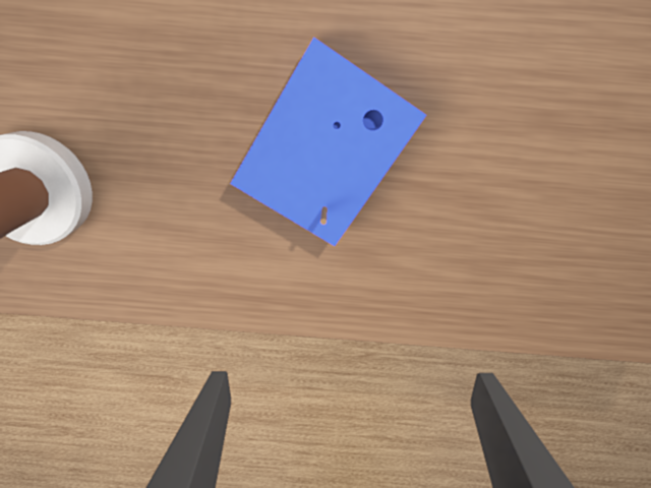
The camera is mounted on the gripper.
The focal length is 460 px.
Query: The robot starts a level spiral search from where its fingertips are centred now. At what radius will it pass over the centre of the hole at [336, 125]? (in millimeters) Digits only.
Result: 50
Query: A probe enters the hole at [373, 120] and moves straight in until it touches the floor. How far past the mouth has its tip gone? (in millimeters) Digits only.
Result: 12
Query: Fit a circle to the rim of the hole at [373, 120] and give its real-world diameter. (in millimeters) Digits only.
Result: 14
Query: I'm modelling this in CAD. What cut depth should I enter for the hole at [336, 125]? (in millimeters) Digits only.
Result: 5
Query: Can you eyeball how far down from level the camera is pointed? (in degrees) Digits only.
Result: 68
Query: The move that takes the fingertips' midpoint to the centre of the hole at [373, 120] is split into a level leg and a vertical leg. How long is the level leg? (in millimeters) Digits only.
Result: 57
